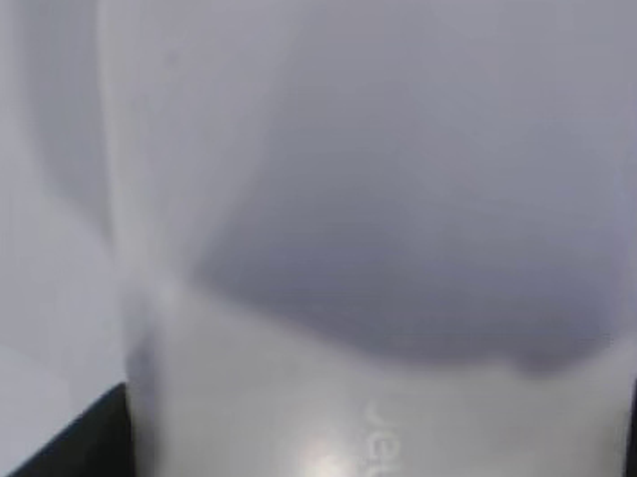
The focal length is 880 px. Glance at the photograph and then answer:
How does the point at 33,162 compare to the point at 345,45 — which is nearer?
the point at 345,45

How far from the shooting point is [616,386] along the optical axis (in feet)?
0.34

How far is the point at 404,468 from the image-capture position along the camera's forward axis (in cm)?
10.6

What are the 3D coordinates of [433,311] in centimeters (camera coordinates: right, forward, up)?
(1.3, 9.8, -0.8)

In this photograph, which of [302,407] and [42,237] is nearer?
[302,407]

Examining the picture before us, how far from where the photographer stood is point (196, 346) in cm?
10.2

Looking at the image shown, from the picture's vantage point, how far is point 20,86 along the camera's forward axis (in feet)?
0.42

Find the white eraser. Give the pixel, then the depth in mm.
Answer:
[381, 212], 95 mm

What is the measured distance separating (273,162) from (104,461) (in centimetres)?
3.7

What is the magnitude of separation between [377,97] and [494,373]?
0.114ft

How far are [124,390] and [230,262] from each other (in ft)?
0.08

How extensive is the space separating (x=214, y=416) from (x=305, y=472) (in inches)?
0.51

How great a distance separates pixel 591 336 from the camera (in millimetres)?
100

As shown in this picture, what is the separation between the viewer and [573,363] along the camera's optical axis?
0.10 meters

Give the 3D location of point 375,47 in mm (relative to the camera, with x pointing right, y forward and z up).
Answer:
(6, 91, 20)

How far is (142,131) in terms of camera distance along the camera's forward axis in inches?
3.73

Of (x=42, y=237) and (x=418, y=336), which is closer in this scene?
(x=418, y=336)

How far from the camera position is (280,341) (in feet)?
0.33
